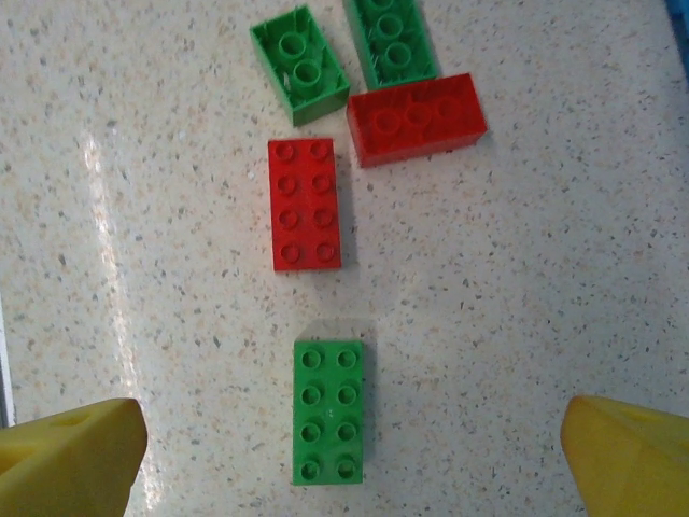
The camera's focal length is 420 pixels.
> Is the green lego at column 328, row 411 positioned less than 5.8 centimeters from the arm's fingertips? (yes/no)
No
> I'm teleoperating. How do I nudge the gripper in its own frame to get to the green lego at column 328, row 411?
Left 1.0 centimeters, down 7.2 centimeters and forward 7.3 centimeters
